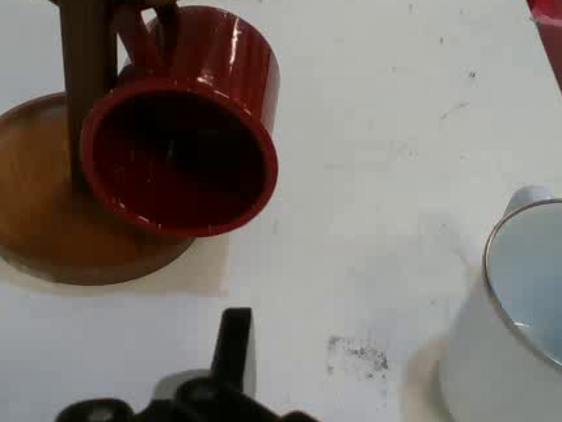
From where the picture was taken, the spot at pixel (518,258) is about 0.41 metres away.
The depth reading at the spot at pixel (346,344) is 0.44 metres.
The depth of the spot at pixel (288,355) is 0.43 metres.
